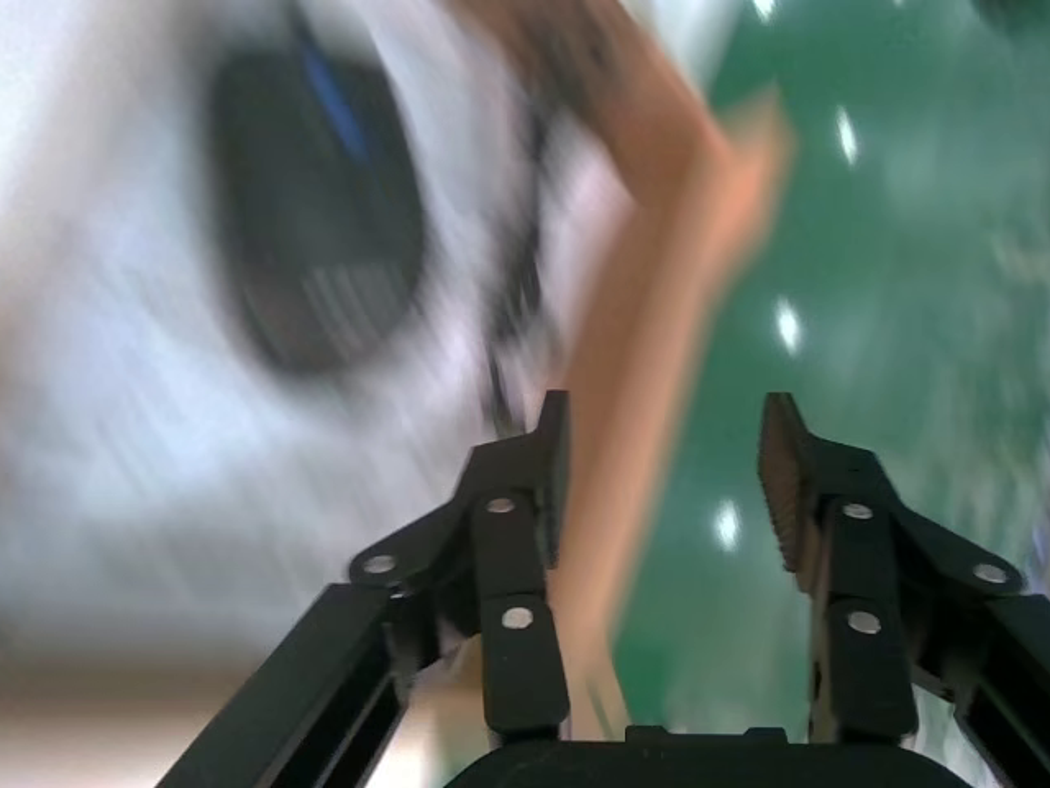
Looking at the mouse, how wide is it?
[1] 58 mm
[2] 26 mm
1

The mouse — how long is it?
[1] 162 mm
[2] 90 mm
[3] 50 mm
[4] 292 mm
2

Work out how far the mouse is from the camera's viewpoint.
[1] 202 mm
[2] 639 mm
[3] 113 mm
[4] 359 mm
1

